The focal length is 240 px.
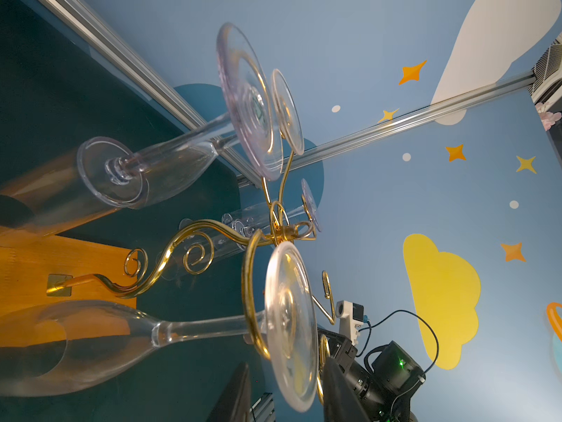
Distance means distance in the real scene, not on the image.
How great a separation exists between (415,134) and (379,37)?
336 mm

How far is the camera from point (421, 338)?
2.058 feet

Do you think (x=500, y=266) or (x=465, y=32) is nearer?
(x=465, y=32)

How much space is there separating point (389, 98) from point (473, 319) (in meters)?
0.59

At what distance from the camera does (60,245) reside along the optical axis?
1.002ft

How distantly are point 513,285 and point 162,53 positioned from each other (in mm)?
940

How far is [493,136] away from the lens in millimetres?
657

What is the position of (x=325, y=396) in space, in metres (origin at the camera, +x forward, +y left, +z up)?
(0.077, -0.015, -0.060)

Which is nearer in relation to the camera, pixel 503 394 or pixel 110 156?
pixel 110 156

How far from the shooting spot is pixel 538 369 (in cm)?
53.5

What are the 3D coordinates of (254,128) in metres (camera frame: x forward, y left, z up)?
(0.118, 0.013, 0.036)

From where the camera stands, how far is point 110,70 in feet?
1.54

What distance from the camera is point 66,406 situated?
0.28 metres

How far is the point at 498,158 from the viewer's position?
64.4cm

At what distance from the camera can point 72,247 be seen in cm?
31.7

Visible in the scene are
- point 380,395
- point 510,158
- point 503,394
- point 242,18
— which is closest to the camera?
point 380,395

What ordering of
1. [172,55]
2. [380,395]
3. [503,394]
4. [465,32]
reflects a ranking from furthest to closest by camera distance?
[503,394], [465,32], [172,55], [380,395]

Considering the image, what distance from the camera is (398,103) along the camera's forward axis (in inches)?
26.48

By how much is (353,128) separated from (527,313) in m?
0.65

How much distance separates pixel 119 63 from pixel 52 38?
0.279ft

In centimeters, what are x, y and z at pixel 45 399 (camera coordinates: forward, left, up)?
(26.1, 27.0, -20.1)

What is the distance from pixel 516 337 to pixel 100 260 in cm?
91.4

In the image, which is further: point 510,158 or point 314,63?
point 510,158
